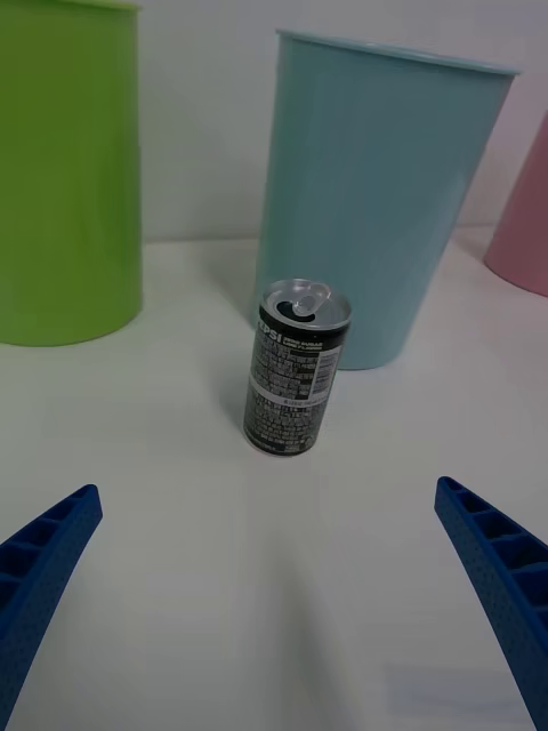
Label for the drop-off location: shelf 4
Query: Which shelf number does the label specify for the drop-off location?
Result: The label specifies shelf 4.
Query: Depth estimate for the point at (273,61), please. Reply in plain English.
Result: I'd say 18 inches.
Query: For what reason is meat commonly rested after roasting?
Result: Meat is rested so that it retains more of its juices when it is carved.
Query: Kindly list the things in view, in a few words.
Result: Pepsi can, three coloured bins, blue gripper fingers
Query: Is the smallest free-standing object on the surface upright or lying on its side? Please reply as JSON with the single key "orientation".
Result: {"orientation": "upright"}
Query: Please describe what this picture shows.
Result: A black Pepsi can stands on a white surface in front of green, light blue and pink bins, with two blue gripper fingers at the lower edges of the view.
